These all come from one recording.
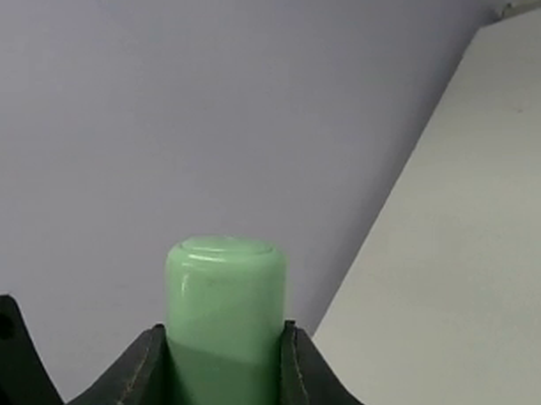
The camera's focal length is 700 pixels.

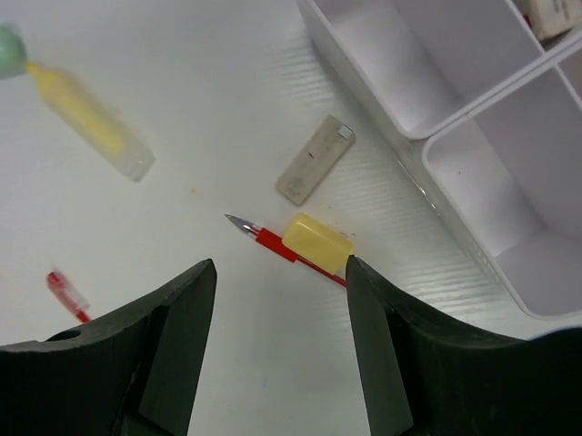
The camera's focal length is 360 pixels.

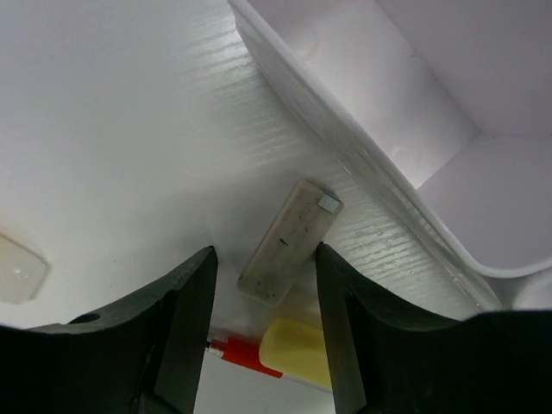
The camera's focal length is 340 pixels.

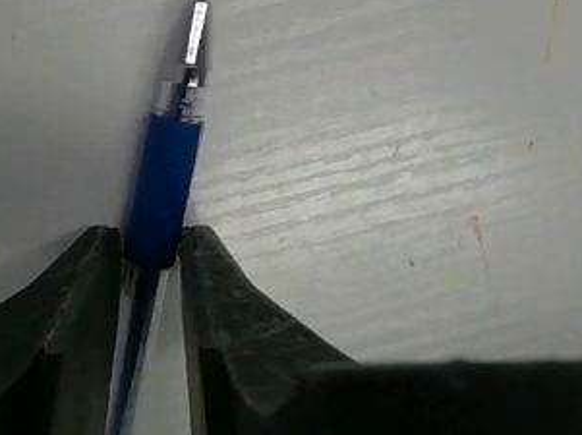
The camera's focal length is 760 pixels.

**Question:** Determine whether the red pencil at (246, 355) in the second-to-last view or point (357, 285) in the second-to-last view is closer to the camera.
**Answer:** Closer: point (357, 285) in the second-to-last view

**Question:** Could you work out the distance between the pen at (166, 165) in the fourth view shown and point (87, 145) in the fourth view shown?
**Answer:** ~1.6cm

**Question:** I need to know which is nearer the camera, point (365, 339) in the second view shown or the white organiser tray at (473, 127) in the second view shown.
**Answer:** Point (365, 339) in the second view shown is closer.

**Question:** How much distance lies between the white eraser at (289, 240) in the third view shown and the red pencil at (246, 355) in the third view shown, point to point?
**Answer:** Roughly 6.0cm.

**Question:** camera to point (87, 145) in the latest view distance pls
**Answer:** Approximately 13.9cm.

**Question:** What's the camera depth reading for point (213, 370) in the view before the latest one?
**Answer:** 16.6cm.

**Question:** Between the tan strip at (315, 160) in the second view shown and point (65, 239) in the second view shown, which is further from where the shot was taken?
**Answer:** I think point (65, 239) in the second view shown.

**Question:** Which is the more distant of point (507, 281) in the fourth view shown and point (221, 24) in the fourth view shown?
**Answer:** Point (507, 281) in the fourth view shown is farther.

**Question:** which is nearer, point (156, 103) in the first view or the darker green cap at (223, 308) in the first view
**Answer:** The darker green cap at (223, 308) in the first view is closer to the camera.

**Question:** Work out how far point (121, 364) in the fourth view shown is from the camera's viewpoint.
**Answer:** 15.7cm or so.

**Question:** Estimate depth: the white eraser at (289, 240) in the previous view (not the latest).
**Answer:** Maybe 14.2cm.

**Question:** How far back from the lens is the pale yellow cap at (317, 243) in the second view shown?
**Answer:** Maybe 22.0cm.

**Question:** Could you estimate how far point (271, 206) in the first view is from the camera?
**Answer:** About 68.8cm from the camera.

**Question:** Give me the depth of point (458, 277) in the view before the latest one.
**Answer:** I'd say 14.0cm.

